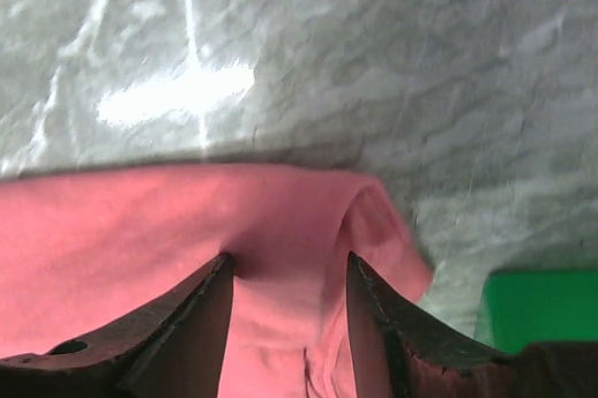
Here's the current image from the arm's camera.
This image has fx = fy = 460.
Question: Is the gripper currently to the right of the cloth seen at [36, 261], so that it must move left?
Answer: yes

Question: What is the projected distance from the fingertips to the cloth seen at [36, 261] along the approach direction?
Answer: ~21 millimetres

